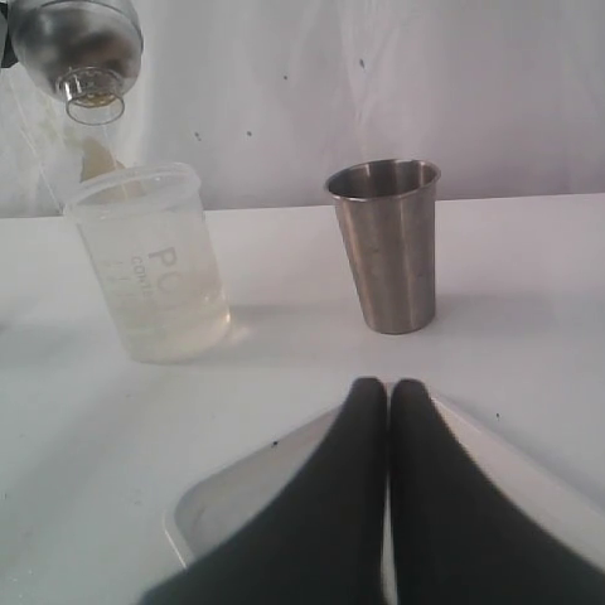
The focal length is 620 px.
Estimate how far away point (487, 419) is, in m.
0.399
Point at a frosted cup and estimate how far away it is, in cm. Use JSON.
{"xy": [154, 265], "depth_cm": 47.0}
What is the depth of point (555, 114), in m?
0.720
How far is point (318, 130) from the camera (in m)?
0.782
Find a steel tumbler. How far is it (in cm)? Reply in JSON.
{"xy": [385, 247], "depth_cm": 45.6}
